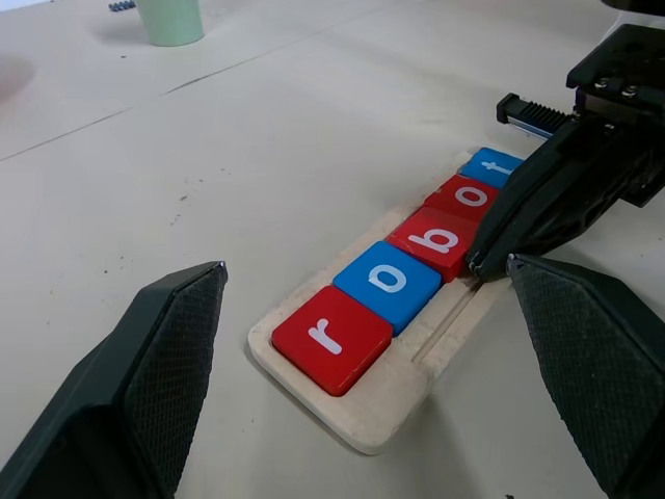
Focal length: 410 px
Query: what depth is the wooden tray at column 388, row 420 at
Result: 119 millimetres.
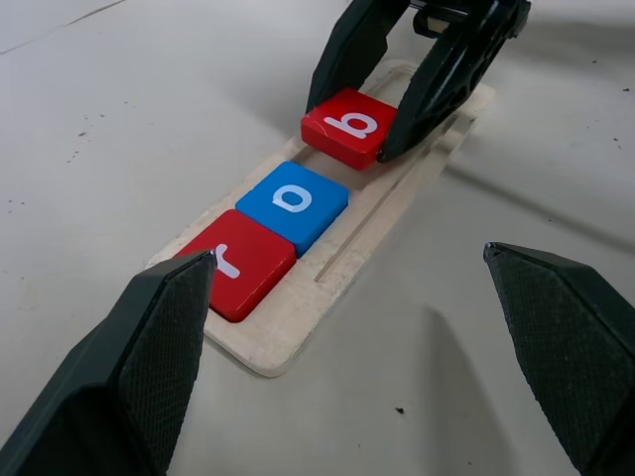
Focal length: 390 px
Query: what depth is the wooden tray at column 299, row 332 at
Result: 112 millimetres.
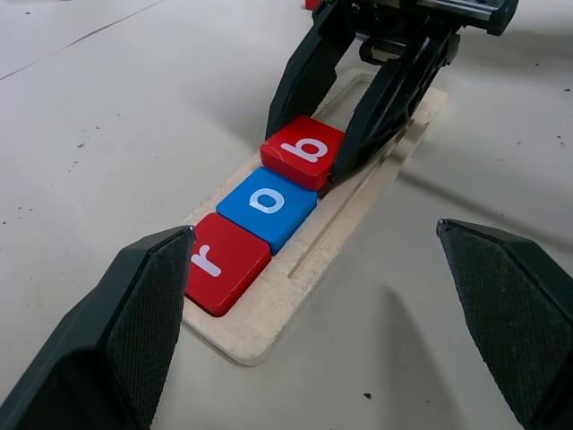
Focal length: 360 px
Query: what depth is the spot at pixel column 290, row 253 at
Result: 129 millimetres.
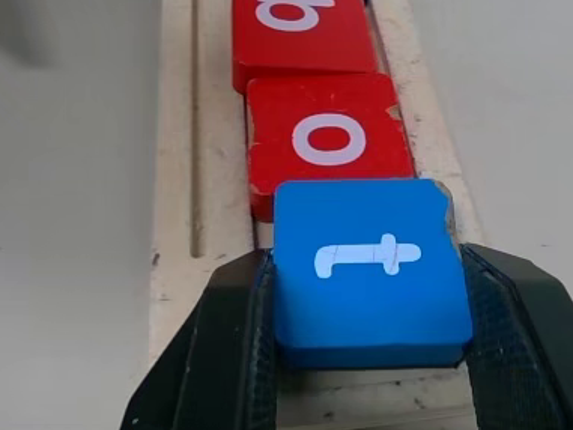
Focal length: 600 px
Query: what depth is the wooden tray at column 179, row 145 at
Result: 124 millimetres.
